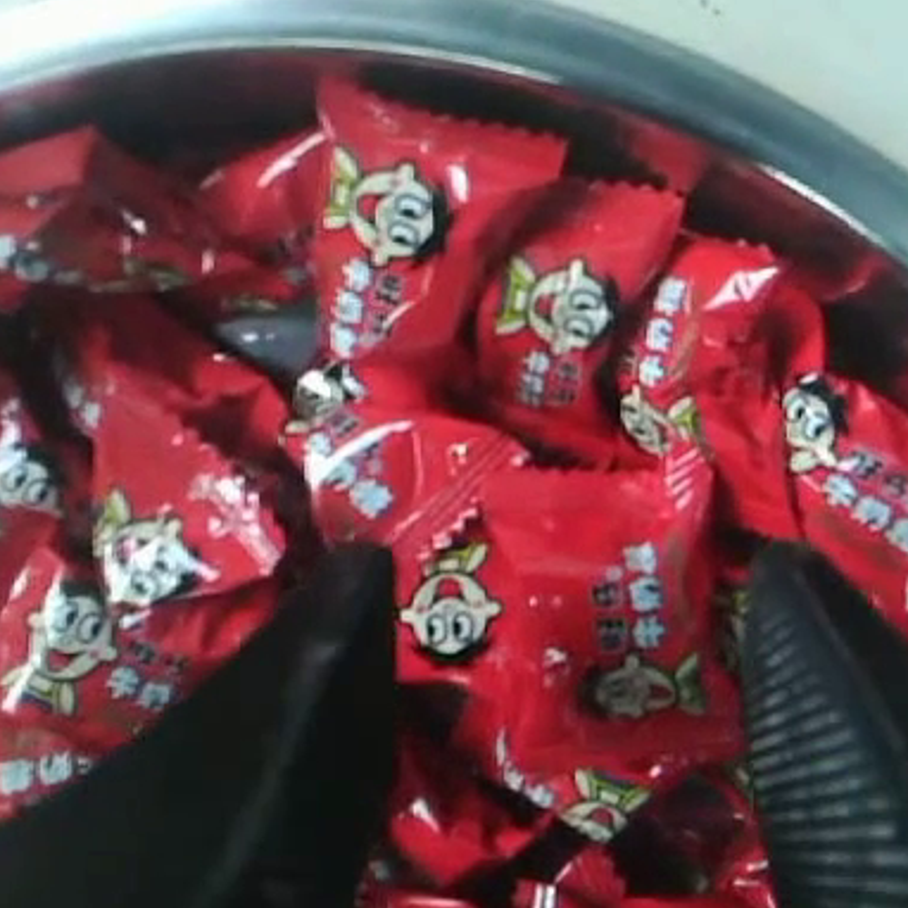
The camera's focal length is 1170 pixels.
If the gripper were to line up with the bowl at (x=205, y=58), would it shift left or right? Left
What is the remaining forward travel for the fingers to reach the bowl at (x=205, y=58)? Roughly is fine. 0.04 meters
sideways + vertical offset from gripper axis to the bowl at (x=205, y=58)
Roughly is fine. Left by 0.04 meters and up by 0.05 meters
